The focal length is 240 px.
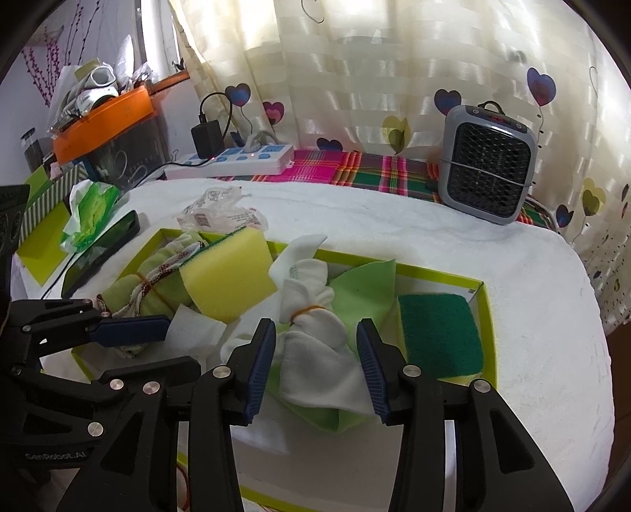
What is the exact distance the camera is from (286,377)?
108 millimetres

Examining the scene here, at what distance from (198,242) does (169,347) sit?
0.254 ft

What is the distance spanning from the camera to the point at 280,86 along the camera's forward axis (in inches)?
13.08

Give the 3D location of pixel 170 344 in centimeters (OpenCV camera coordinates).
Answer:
(-9.3, 5.2, 13.2)

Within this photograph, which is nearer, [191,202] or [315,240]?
[315,240]

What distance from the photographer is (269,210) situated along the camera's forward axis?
10.19 inches

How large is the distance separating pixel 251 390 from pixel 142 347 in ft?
0.415

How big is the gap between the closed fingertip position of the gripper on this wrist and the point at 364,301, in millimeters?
36

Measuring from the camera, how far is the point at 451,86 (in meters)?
0.234

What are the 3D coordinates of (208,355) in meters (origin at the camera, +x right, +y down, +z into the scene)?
(-0.070, 0.061, 0.143)

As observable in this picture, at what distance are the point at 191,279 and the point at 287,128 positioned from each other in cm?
37.0

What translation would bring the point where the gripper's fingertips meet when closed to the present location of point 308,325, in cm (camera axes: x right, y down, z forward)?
(-0.3, -0.7, -1.4)

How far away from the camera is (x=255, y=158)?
1.140 feet

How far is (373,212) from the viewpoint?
25.5cm

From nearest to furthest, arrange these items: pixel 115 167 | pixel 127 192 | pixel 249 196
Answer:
pixel 249 196 < pixel 127 192 < pixel 115 167

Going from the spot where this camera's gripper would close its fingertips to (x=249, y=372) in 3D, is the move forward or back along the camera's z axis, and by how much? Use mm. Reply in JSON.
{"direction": "back", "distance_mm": 53}

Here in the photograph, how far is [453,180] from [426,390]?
254mm

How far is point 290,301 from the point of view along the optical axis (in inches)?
5.07

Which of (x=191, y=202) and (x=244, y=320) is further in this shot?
(x=191, y=202)

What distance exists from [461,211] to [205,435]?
0.312 m

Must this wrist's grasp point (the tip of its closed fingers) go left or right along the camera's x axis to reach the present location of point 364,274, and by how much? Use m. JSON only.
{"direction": "right", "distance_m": 0.031}

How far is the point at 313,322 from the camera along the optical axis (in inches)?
4.56

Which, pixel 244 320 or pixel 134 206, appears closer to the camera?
pixel 244 320

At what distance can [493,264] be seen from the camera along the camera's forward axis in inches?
7.28

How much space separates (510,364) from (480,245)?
0.414 feet

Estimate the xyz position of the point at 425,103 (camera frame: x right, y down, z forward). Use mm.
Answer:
(166, -239, 274)

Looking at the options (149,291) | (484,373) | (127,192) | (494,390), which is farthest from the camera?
(127,192)
